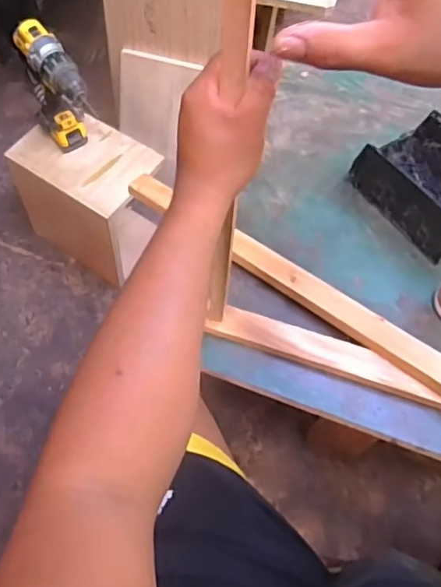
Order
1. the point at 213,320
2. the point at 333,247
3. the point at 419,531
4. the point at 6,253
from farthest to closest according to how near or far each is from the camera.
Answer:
the point at 6,253
the point at 419,531
the point at 333,247
the point at 213,320

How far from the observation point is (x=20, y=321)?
120.2 cm

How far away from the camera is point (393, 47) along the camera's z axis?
0.270m

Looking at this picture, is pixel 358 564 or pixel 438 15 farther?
pixel 358 564

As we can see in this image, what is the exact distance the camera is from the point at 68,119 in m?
1.033

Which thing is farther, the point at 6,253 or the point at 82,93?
the point at 6,253

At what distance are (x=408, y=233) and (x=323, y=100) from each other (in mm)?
304

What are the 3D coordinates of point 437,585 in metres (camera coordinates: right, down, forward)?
(0.178, 0.243, 0.507)

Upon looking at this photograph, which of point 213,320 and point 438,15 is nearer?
point 438,15

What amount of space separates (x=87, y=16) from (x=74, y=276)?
0.874 m

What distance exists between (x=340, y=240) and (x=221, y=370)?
27.3cm

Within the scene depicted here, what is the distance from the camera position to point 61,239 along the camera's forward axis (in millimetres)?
1220

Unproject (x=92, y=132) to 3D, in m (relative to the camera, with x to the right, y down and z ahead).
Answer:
(-0.277, -0.348, 1.097)

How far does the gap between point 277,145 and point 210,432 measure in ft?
1.643

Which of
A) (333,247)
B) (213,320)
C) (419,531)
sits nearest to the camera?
(213,320)

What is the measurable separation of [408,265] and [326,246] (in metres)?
0.118

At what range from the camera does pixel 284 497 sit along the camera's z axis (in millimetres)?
1105

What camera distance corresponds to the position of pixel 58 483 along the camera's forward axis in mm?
321

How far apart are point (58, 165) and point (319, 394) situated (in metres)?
0.683

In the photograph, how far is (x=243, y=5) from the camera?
31.5cm

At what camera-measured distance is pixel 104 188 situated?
3.284ft

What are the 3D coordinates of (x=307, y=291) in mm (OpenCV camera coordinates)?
(113, -7, 752)

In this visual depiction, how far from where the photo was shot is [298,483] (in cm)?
111.8
